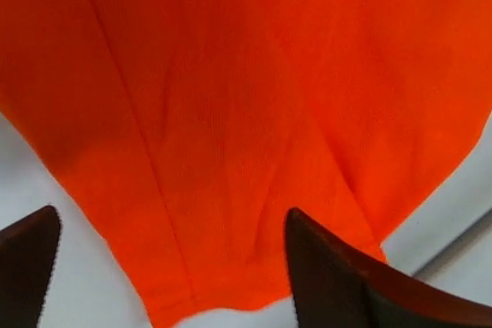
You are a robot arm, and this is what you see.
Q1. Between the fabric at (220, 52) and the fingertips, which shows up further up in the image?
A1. The fabric at (220, 52) is further up in the image.

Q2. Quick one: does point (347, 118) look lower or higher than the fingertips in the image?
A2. Point (347, 118) is higher in the image.

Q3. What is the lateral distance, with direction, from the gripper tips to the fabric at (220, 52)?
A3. In the left-right direction, the fabric is displaced from the claw by 1.9 centimetres right.

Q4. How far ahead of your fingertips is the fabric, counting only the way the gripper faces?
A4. The approach depth from the fingertips to the fabric is about 7.2 centimetres.

